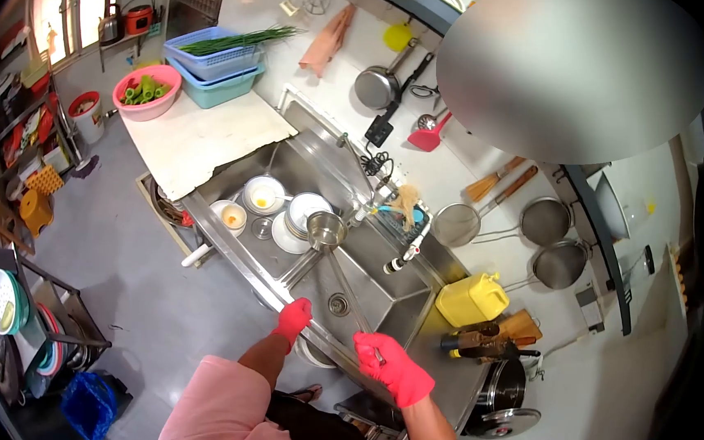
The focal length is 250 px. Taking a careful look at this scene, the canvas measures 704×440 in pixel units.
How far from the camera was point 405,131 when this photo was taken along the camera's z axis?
84.8 cm

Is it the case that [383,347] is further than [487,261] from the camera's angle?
No

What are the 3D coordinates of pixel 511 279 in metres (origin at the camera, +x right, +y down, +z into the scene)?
(0.745, 0.269, 0.974)

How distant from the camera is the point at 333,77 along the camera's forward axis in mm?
866

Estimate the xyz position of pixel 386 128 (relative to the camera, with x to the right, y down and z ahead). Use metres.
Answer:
(0.128, -0.332, 0.868)

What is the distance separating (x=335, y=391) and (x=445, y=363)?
2.664 feet

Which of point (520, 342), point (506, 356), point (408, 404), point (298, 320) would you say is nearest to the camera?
point (408, 404)

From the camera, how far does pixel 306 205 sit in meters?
1.040

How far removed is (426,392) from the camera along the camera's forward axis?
0.367m

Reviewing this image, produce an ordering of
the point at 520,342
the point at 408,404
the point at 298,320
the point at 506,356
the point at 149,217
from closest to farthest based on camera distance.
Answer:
1. the point at 408,404
2. the point at 298,320
3. the point at 520,342
4. the point at 506,356
5. the point at 149,217

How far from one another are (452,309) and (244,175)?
1.134 meters

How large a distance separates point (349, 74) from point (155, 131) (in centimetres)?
81.8

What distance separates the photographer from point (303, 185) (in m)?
1.173

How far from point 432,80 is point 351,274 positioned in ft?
3.027

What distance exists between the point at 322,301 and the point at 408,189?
2.040ft

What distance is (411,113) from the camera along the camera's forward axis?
2.559 feet

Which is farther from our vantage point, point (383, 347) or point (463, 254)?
point (463, 254)

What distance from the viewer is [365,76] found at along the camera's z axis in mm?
750

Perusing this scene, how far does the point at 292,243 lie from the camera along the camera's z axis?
1109 mm

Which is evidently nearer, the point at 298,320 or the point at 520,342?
the point at 298,320

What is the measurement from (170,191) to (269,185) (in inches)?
18.60

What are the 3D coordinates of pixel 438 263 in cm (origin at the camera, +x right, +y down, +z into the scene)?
(38.5, 18.9, 106.2)

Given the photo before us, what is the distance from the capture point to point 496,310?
32.52 inches
